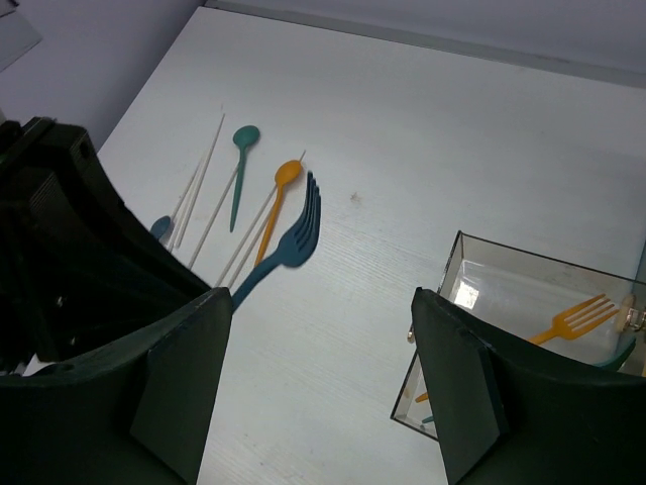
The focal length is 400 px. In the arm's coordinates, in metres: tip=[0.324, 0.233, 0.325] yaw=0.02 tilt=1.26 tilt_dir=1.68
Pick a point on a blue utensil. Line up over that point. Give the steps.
Blue utensil: pixel (297, 245)
Going straight down, the gripper lands at: (401, 368)
Offset right in the picture: about -0.018 m
Offset up in the picture: about 0.032 m
Picture right, in the arm's axes = (cos(yaw), sin(yaw)) = (cos(0.02), sin(0.02)) = (1.000, 0.020)
Picture up, in the arm's axes = (-sin(yaw), cos(yaw)) = (-0.020, 1.000)
Move = offset right * picture right + offset up * picture up = -0.018 * (1.000, 0.020) + 0.032 * (-0.020, 1.000) = (-0.019, 0.032) m
New position = tip + move = (0.324, 0.233) + (-0.019, 0.032) = (0.305, 0.265) m
Distance to move = sqrt((-0.019)^2 + 0.032^2) = 0.037 m
Lined up before moving (within 0.02 m)? 0.037 >= 0.02, so no
